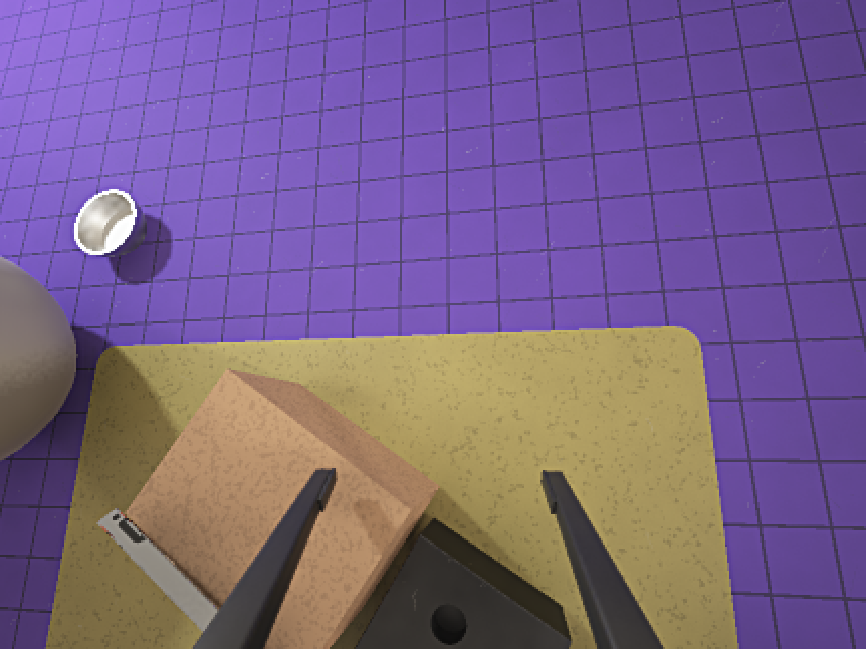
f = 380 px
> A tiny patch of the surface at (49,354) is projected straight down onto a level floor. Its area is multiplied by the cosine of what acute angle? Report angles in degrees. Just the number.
70
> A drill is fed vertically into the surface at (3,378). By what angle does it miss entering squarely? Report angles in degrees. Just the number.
86
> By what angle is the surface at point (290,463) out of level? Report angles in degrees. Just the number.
0
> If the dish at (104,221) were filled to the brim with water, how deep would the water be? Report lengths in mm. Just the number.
13
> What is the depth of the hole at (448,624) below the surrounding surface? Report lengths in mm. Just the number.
10
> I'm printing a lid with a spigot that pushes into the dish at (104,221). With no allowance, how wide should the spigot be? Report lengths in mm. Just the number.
46
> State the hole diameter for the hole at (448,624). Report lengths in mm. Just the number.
17
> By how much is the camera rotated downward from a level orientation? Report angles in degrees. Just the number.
71
